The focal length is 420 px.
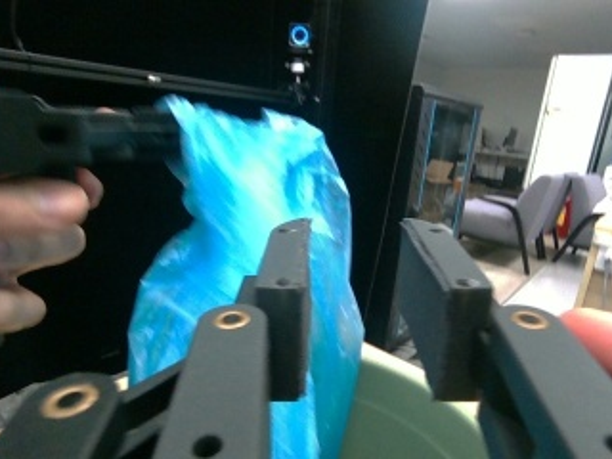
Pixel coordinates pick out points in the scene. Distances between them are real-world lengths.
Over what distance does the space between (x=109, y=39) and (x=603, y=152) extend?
4.69 meters

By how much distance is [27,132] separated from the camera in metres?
0.14

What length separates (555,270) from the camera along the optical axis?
3204mm

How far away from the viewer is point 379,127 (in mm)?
1418

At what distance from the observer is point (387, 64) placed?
1374 millimetres

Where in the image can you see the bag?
(220, 261)

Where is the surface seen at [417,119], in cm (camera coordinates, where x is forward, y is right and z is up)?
(143.4, 39.2, 38.4)

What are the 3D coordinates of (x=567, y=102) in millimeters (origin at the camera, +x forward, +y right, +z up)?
(4145, 2690, 1310)

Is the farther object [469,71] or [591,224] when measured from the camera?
[469,71]

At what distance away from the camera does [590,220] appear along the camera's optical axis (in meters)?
3.25

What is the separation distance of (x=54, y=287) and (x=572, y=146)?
469.1 cm

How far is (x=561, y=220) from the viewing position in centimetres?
368.6

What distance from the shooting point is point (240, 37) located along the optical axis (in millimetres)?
1335

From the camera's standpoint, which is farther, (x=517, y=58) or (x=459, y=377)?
(x=517, y=58)

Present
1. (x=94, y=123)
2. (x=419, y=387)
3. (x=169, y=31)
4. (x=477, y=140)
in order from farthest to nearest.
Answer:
(x=477, y=140) > (x=169, y=31) > (x=419, y=387) > (x=94, y=123)

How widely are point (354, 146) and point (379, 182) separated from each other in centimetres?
16.1

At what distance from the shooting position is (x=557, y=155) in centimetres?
425.7

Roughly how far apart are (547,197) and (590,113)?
1638 mm
